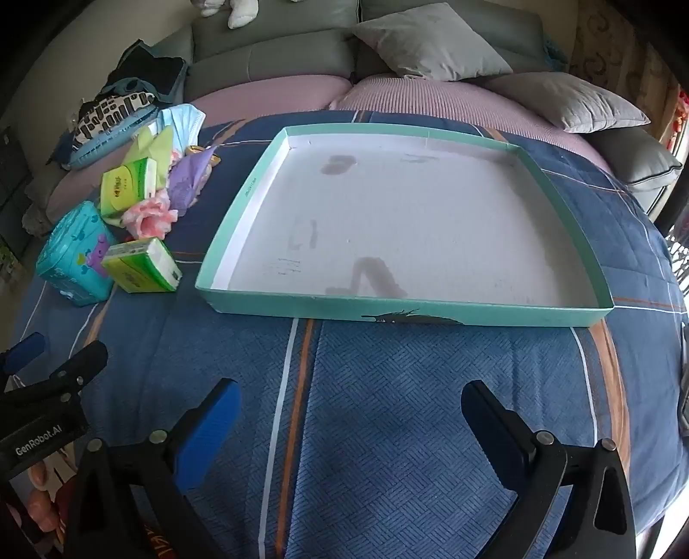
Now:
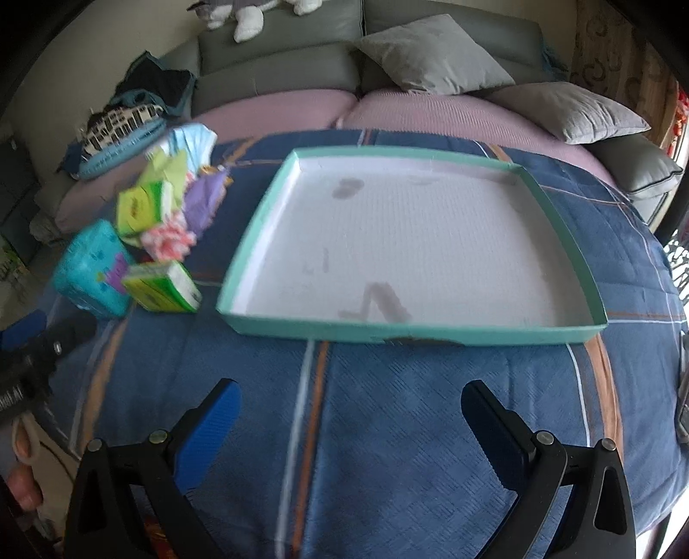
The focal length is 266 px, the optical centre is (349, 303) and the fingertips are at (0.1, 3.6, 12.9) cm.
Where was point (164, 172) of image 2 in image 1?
[148, 150]
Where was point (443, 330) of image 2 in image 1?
[441, 307]
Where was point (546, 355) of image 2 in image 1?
[551, 338]
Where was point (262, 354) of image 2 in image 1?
[244, 335]
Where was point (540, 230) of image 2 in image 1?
[540, 210]
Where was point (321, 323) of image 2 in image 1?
[306, 298]
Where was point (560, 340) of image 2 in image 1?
[565, 323]
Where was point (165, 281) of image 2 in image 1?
[143, 259]
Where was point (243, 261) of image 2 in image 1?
[226, 237]
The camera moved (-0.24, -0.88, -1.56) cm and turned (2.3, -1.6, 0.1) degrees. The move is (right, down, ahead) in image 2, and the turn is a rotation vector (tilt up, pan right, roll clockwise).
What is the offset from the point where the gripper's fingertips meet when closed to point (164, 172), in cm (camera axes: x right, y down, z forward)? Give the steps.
Same point in image 1: (148, 150)
Lens distortion: too large to triangulate
Depth by eye: about 20.1 cm
Right of the camera: about -19.3 cm
Down from the camera: about -13.6 cm
Offset = (right, down, depth) - fingertips = (-19.3, -13.6, 20.1) - (0.1, 3.6, 12.9) = (-19.4, -17.2, 7.2) cm
Between the fingers? no
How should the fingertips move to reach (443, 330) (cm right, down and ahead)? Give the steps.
Same point in image 1: (441, 307)
Lens distortion: too large to triangulate
Depth by eye: about 15.0 cm
Right of the camera: about 5.6 cm
Down from the camera: about 1.6 cm
Offset = (right, down, depth) - fingertips = (5.6, 1.6, 15.0) - (0.1, 3.6, 12.9) = (5.5, -2.0, 2.1) cm
Between the fingers? no
